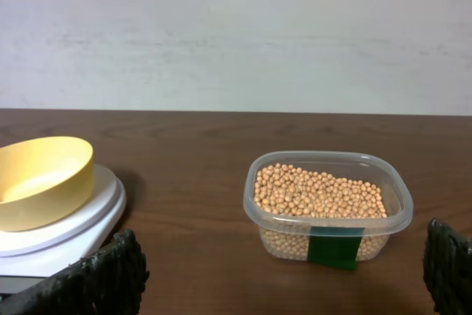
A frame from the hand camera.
Pushed sideways the short way to the frame's border, which border does the small pale yellow bowl @ (47,173) hit, right or left?

Left.

Relative to the white scale @ (39,250), is steering to the right a move away from or toward it?

Away from.

Is there more horizontal room between the white scale @ (39,250) and the left edge of the photo than between it and the right edge?

No.

